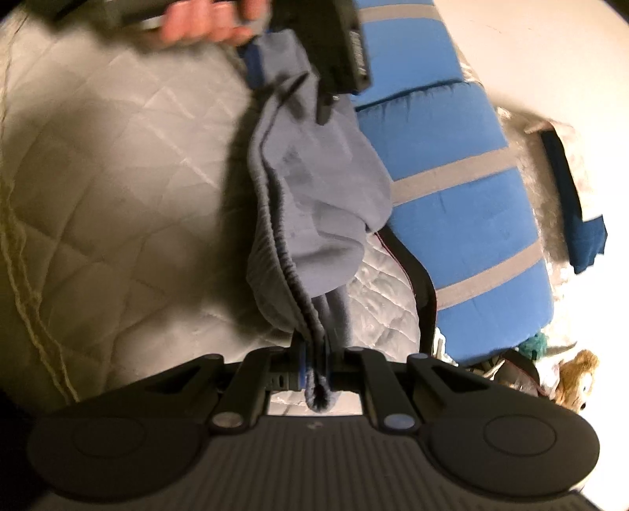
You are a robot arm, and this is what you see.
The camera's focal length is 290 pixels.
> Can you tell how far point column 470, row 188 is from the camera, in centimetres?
It's roughly 49.8 cm from the lens.
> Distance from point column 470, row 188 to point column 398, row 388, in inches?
About 21.5 in.
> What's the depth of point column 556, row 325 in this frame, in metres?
Approximately 0.598 m.
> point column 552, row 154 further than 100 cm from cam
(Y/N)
N.
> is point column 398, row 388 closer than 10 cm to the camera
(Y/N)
Y.
